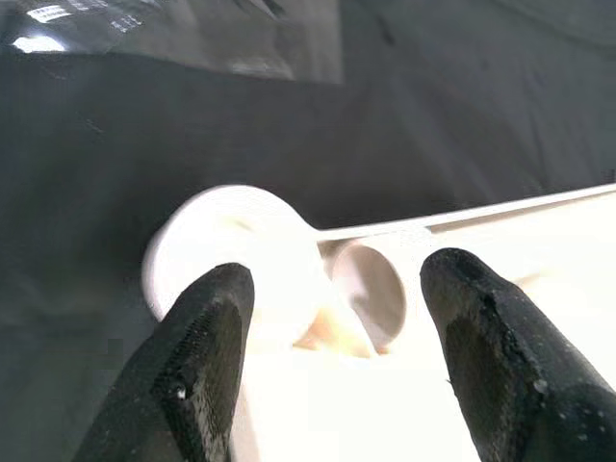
the spot at (208, 445) depth (from camera) - 0.068 metres
farther one between the spot at (146, 112) and the spot at (478, 275) - The spot at (146, 112)
the spot at (218, 151) depth - 0.170 metres
the spot at (225, 182) observed depth - 0.169 metres
the spot at (49, 390) depth from viewpoint - 0.131 metres
sensor-to-spot at (137, 308) distance - 0.146 metres
